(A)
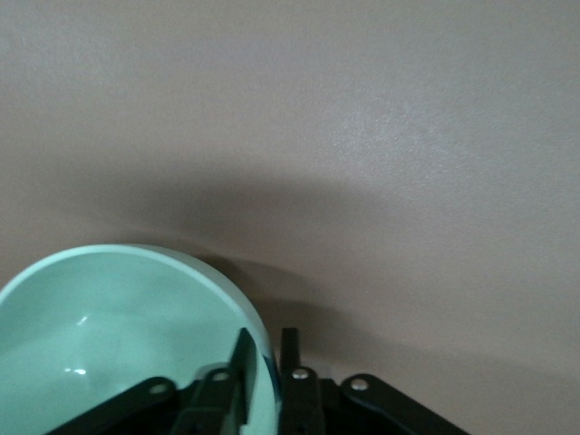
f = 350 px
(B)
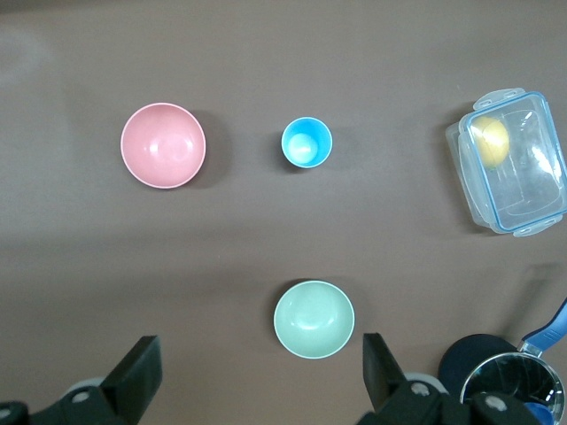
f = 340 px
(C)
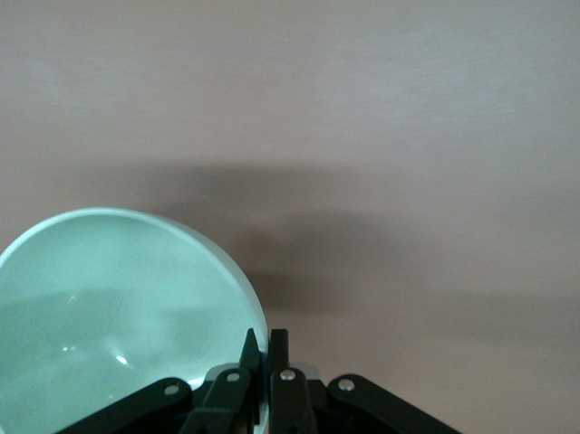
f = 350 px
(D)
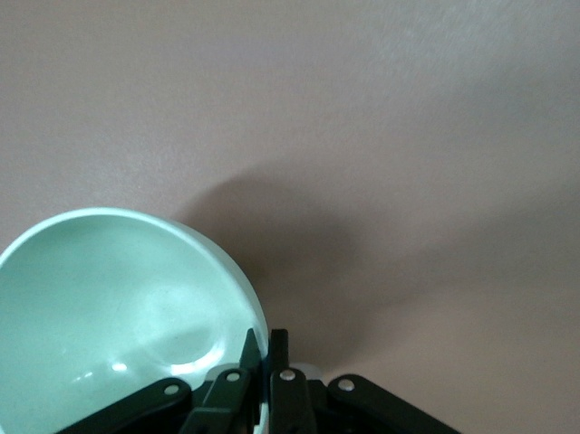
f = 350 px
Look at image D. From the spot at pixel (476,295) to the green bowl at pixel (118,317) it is 0.196m.
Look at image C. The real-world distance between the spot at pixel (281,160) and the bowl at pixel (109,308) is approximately 0.134m.
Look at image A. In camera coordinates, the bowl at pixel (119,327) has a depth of 0.188m.
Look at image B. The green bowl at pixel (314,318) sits 0.617m from the camera.
